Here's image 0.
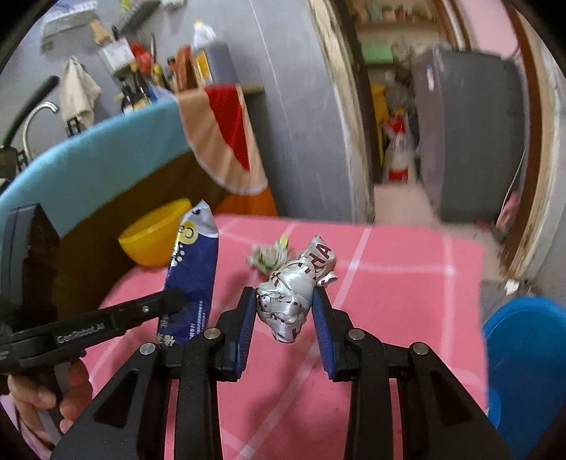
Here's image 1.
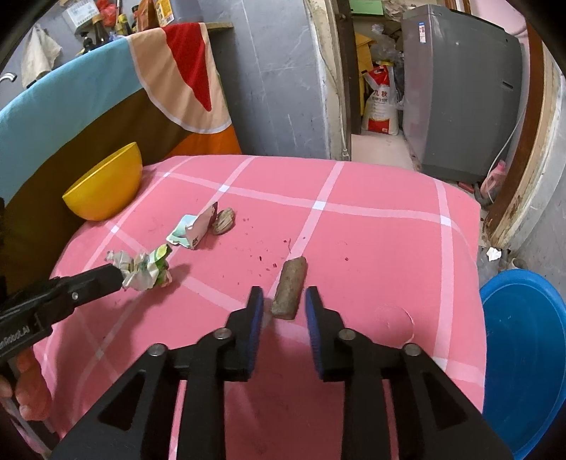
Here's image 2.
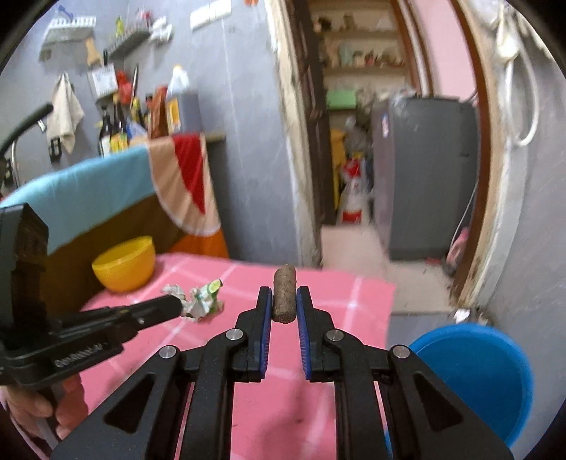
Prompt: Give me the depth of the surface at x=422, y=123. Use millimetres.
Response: 678

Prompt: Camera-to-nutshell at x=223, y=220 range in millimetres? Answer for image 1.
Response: 176

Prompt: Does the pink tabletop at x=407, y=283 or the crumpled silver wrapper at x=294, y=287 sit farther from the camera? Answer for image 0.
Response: pink tabletop

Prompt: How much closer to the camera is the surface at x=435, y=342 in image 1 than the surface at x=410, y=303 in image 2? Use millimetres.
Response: 686

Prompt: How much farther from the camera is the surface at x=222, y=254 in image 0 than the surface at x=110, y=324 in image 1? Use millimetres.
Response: 157

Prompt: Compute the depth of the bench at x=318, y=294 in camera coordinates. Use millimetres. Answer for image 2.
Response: 268

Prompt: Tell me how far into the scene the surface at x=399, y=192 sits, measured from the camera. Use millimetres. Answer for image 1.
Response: 156

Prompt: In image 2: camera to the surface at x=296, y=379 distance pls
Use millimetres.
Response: 163

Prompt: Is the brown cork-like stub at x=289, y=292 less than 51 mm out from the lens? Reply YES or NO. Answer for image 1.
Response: NO.

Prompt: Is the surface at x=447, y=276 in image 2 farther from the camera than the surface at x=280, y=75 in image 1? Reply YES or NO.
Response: YES.

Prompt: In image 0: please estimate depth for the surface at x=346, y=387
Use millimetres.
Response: 118

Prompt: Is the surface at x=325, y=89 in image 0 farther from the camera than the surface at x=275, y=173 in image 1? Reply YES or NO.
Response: YES.

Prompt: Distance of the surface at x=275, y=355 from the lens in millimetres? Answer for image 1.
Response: 102

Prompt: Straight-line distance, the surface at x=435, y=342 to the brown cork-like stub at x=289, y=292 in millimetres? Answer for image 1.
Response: 84

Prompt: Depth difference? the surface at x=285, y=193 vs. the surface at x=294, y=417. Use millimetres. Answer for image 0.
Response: 605

